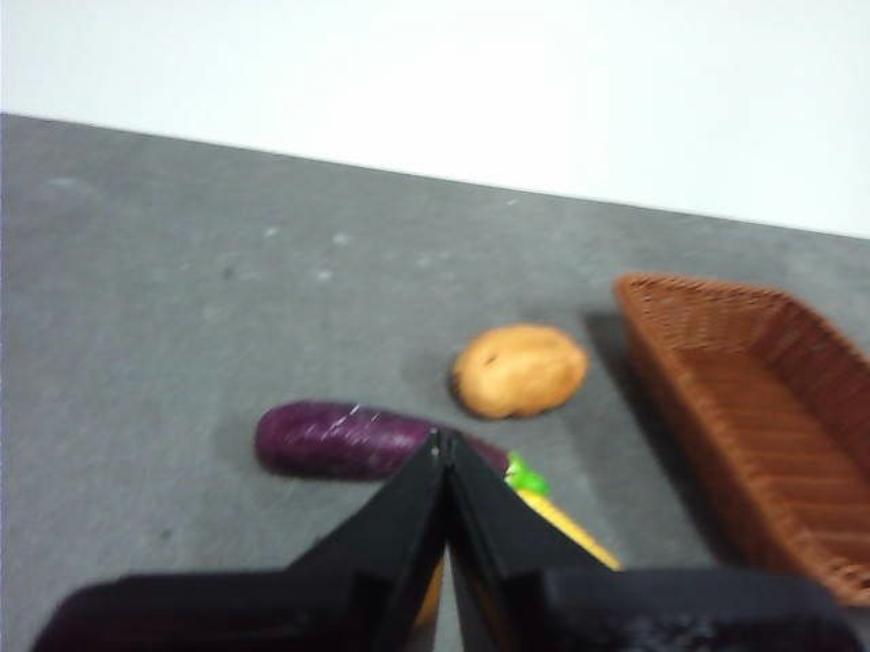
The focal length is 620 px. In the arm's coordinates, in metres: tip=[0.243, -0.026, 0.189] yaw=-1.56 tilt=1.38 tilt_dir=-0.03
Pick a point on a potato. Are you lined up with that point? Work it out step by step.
Potato: pixel (519, 371)
Where the gripper would land if lowered straight down: below the picture
Error right in the picture: about 0.080 m
Error up in the picture: about 0.234 m
Picture right, in the arm's axes = (cos(yaw), sin(yaw)) = (cos(-1.56), sin(-1.56)) = (0.011, -1.000)
Picture up, in the arm's axes = (-sin(yaw), cos(yaw)) = (1.000, 0.011)
Move = error right * picture right + error up * picture up = 0.080 * (0.011, -1.000) + 0.234 * (1.000, 0.011) = (0.235, -0.077) m
New position = tip + move = (0.243, -0.026) + (0.235, -0.077) = (0.478, -0.103) m
Length of the move = sqrt(0.235^2 + (-0.077)^2) = 0.247 m
Lined up (within 0.02 m)? 0.247 >= 0.02, so no
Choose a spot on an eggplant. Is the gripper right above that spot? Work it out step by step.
Eggplant: pixel (355, 440)
Where the gripper would land if lowered straight down: below the picture
Error right in the picture: about -0.018 m
Error up in the picture: about 0.157 m
Picture right, in the arm's axes = (cos(yaw), sin(yaw)) = (cos(-1.56), sin(-1.56)) = (0.011, -1.000)
Picture up, in the arm's axes = (-sin(yaw), cos(yaw)) = (1.000, 0.011)
Move = error right * picture right + error up * picture up = -0.018 * (0.011, -1.000) + 0.157 * (1.000, 0.011) = (0.157, 0.020) m
New position = tip + move = (0.243, -0.026) + (0.157, 0.020) = (0.400, -0.006) m
Length of the move = sqrt(0.157^2 + 0.020^2) = 0.158 m
Lined up (within 0.02 m)? 0.158 >= 0.02, so no
